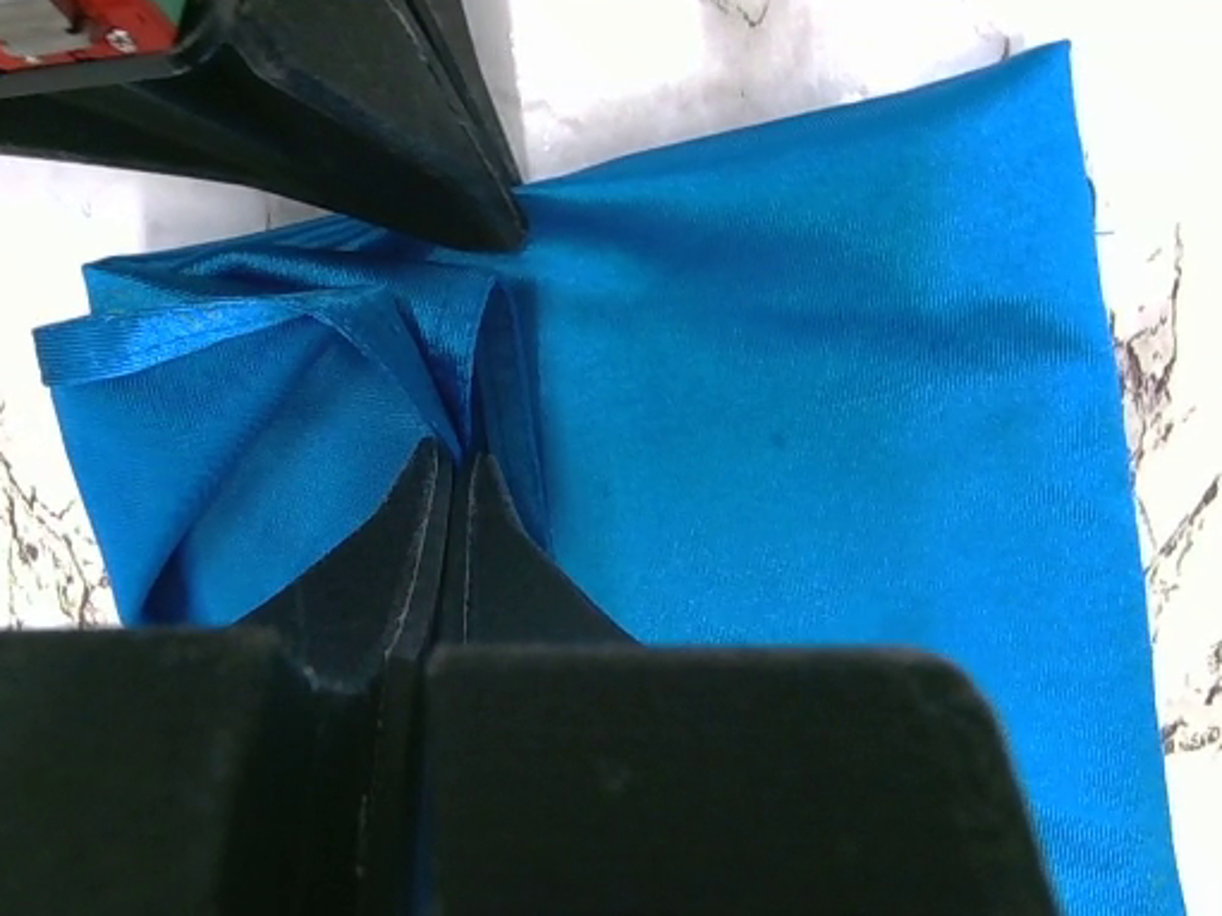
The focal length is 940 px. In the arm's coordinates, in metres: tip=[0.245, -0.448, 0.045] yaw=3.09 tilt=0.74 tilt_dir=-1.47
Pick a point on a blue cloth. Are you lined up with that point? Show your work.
Blue cloth: pixel (785, 381)
Going straight down, the gripper lands at: (484, 443)
Offset right in the picture: about 0.052 m
Offset up in the picture: about 0.012 m
Picture right, in the arm's axes = (cos(yaw), sin(yaw)) = (cos(3.09), sin(3.09)) = (-0.999, 0.052)
Picture up, in the arm's axes = (-sin(yaw), cos(yaw)) = (-0.052, -0.999)
Move = offset right * picture right + offset up * picture up = 0.052 * (-0.999, 0.052) + 0.012 * (-0.052, -0.999) = (-0.053, -0.009) m
New position = tip + move = (0.245, -0.448) + (-0.053, -0.009) = (0.192, -0.457) m
Distance to move = sqrt((-0.053)^2 + (-0.009)^2) = 0.054 m
Lined up (within 0.02 m)? 0.054 >= 0.02, so no
